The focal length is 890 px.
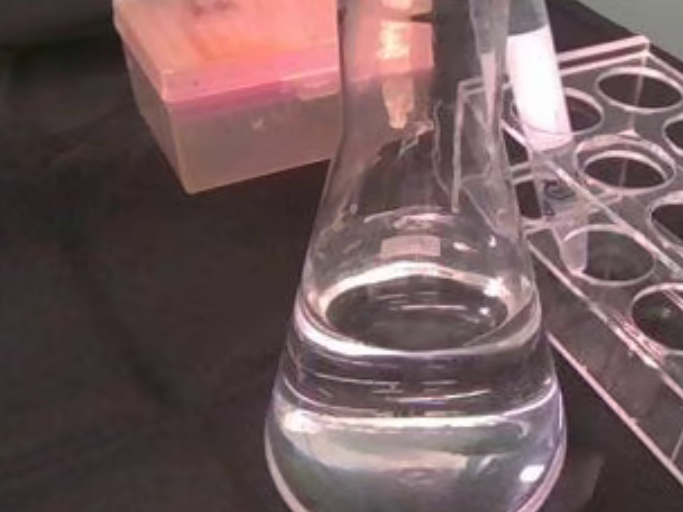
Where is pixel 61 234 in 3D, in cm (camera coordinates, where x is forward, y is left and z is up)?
(35.2, 10.4, 0.8)

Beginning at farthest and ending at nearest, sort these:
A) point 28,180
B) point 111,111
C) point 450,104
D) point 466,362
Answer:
point 111,111, point 28,180, point 466,362, point 450,104

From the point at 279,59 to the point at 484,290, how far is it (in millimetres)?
189

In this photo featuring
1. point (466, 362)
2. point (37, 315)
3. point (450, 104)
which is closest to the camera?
point (450, 104)

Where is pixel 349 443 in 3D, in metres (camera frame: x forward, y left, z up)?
(0.213, -0.002, -0.045)

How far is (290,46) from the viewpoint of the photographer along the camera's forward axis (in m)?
0.363

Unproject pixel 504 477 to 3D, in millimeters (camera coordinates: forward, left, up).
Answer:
(220, -41, -56)

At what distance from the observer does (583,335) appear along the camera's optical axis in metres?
0.279

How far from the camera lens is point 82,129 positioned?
0.412m

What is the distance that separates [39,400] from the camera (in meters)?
0.286

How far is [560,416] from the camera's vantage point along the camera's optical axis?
0.236 metres

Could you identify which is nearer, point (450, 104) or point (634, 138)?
point (450, 104)

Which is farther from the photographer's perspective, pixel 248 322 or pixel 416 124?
pixel 248 322

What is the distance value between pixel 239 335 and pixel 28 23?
0.920ft

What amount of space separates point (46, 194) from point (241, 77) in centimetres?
9.2

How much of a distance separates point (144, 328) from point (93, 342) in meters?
0.016

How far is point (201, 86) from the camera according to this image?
35.0 cm

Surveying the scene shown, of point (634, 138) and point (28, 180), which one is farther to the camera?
point (28, 180)

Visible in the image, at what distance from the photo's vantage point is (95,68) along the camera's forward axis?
45.8 centimetres

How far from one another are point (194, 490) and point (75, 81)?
10.18 inches

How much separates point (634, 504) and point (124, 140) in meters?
0.268

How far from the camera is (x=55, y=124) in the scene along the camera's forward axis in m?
0.416

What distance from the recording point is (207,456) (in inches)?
10.41
